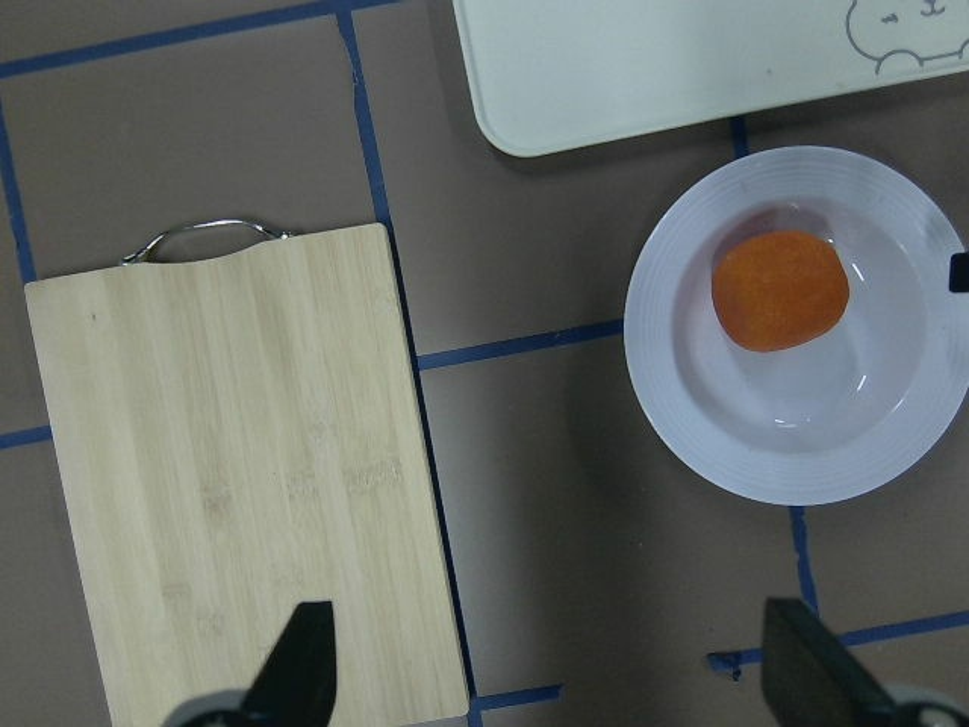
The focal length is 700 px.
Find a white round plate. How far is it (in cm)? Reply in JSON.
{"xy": [815, 423], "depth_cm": 46.3}
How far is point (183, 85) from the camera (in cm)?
46.4
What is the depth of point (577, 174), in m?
0.465
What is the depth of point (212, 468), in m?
0.467
